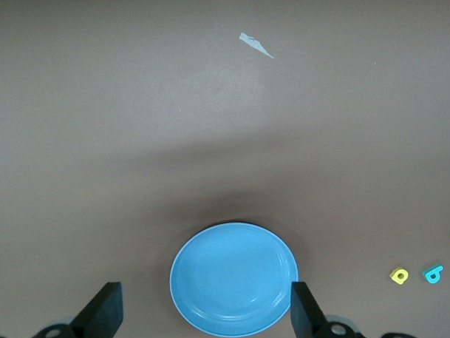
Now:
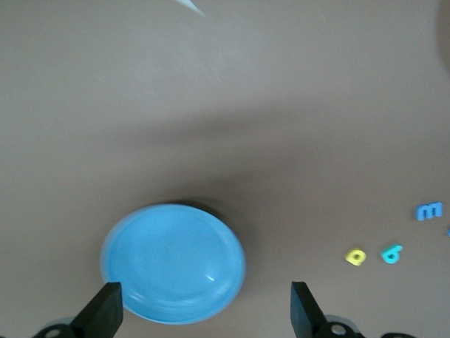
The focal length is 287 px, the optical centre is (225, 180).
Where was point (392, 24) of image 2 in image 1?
[431, 70]
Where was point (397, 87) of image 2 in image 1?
[436, 122]
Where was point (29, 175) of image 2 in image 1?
[111, 195]
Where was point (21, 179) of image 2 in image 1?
[103, 199]
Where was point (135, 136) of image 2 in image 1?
[207, 162]
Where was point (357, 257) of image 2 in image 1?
[401, 276]
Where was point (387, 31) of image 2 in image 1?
[426, 75]
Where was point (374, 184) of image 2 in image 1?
[416, 207]
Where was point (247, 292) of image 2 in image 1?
hidden
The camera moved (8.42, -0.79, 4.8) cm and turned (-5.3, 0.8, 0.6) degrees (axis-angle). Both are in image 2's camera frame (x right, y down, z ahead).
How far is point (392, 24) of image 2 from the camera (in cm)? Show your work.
In image 1: (431, 70)
Lens distortion: small
Corrected for the turn = (431, 70) rotated by (5.3, -0.8, -0.6) degrees = (432, 37)
Parallax in x = 432 - 392 = 40 px
Pixels from centre = 432 - 225 = 207 px
Depth = (focal length * move right - pixels from centre * move ahead) / parallax = (287 * 8.42 - 207 * 4.8) / 40 = (2416.54 - 993.6) / 40 = 1422.94 / 40 = 35.6 cm
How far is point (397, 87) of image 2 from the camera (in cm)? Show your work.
In image 1: (436, 122)
Lens distortion: small
Corrected for the turn = (436, 122) rotated by (5.3, -0.8, -0.6) degrees = (434, 92)
Parallax in x = 434 - 397 = 37 px
Pixels from centre = 434 - 225 = 209 px
Depth = (focal length * move right - pixels from centre * move ahead) / parallax = (287 * 8.42 - 209 * 4.8) / 37 = (2416.54 - 1003.2) / 37 = 1413.34 / 37 = 38.2 cm
